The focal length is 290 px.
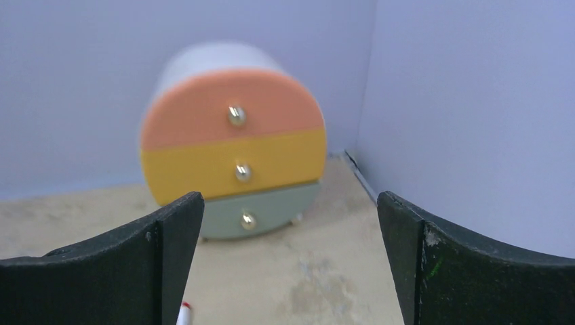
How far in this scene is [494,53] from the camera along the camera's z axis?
0.292 m

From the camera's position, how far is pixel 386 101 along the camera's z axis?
0.502 meters

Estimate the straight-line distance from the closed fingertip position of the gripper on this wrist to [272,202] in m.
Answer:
0.254

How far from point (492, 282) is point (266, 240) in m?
0.398

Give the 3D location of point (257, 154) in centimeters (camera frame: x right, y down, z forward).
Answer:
(-4.3, -1.5, 35.8)

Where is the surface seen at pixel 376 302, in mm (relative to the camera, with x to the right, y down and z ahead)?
(104, 170, 362)

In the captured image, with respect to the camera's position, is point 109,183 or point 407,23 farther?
point 109,183

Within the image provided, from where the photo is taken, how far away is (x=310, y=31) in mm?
503

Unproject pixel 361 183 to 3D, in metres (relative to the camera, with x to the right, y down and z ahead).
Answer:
(0.133, 0.034, 0.567)

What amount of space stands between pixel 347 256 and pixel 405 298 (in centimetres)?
31.7

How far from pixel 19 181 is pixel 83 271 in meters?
0.638

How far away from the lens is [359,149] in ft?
2.081

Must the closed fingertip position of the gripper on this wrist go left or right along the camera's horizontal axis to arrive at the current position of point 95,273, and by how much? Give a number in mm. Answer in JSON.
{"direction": "left", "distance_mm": 45}

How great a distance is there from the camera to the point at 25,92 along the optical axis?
0.452 m

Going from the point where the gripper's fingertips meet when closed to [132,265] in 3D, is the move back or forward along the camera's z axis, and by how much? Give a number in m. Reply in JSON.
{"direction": "back", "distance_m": 0.065}

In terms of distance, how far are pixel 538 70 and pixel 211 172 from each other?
343mm

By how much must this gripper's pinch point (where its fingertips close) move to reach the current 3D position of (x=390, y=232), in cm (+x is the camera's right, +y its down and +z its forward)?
(4.6, 1.4, -1.8)

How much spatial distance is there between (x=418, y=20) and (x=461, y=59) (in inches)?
3.94

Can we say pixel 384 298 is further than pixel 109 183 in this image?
No

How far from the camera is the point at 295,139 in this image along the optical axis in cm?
36.3

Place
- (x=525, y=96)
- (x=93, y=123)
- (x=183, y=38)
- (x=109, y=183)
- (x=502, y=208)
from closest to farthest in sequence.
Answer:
(x=525, y=96) → (x=502, y=208) → (x=183, y=38) → (x=93, y=123) → (x=109, y=183)

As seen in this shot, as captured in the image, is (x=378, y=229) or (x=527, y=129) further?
(x=378, y=229)

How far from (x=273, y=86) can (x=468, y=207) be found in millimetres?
274

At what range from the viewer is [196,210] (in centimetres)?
13.9

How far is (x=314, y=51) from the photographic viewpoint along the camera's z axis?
523 mm

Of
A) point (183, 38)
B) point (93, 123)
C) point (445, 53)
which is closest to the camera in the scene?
point (445, 53)

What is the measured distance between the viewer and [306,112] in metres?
0.349
